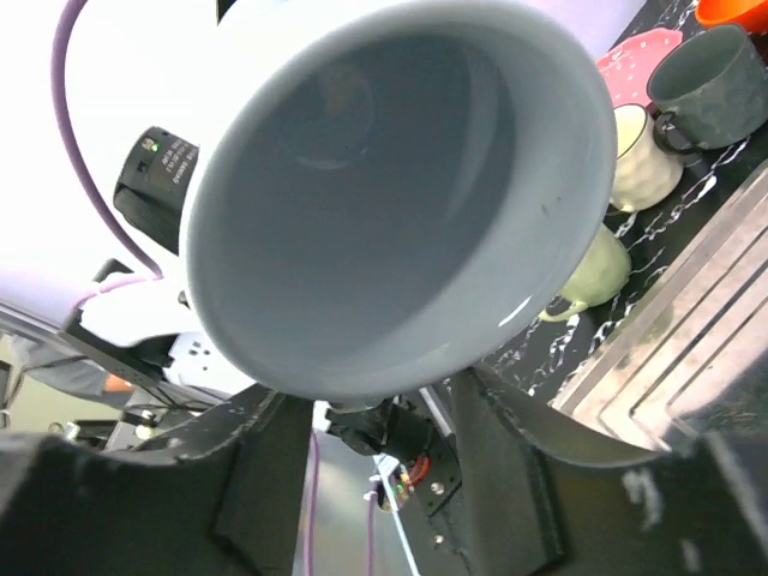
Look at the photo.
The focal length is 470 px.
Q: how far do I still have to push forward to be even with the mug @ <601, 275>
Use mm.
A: That'd be 238 mm.
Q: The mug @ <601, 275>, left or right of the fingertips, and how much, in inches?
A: 9 in right, more or less.
